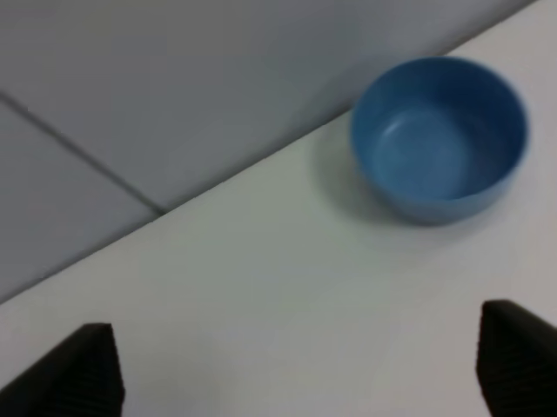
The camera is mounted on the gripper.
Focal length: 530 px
Give the depth of pixel (445, 224) relative to the camera. Answer: ~353 mm.
Give me the range from the camera to the can at (221, 256). Answer: Not found.
